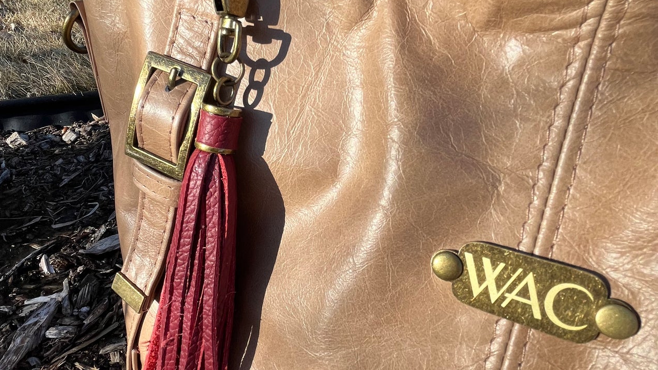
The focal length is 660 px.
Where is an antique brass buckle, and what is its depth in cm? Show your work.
Position in the image: (193, 117)
Opposite edges: (158, 170), (176, 59)
Size in pixels = √((176 - 158)² + (170 - 59)²) = 112 px
Actual size ≈ 3.8 cm
Distance from the camera = focal length · actual size / size in pixels = 660 · 3.8 / 112 = 22.4 cm
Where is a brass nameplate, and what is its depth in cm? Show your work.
Position in the image: (534, 291)
Opposite edges: (431, 259), (638, 325)
Size in pixels = √((638 - 431)² + (325 - 259)²) = 217 px
Actual size ≈ 5.7 cm
Distance from the camera = focal length · actual size / size in pixels = 660 · 5.7 / 217 = 17.3 cm
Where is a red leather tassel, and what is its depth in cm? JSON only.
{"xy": [191, 347], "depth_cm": 22.0}
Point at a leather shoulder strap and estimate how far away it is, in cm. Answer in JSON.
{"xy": [194, 13], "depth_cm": 22.2}
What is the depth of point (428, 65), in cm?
18.9
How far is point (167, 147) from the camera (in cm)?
22.6
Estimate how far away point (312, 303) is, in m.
0.211
